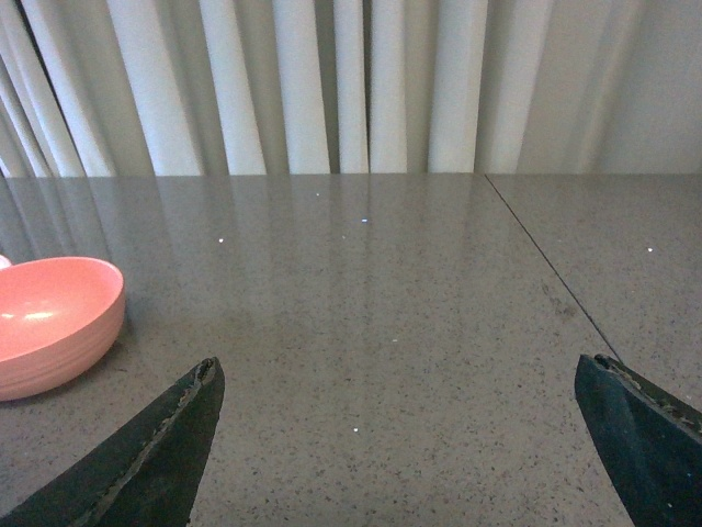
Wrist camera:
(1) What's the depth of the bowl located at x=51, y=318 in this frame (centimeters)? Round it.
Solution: about 37cm
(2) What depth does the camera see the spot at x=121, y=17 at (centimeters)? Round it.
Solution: about 61cm
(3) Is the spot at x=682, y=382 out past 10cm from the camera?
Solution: yes
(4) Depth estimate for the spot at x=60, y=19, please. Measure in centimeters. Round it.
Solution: about 61cm
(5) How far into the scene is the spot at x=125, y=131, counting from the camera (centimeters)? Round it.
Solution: about 73cm
